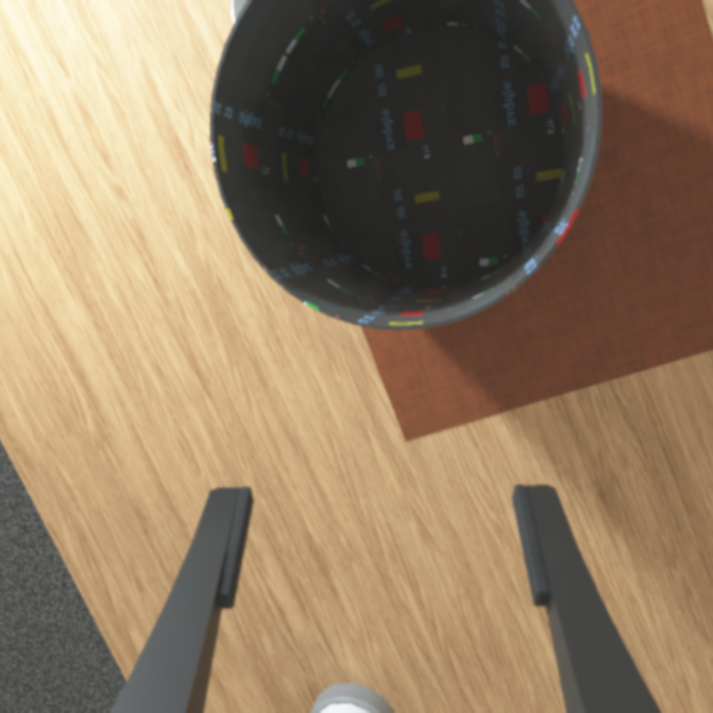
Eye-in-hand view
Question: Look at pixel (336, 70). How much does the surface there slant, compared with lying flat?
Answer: 87°

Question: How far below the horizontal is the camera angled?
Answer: 71°

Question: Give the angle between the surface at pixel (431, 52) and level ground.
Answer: 0°

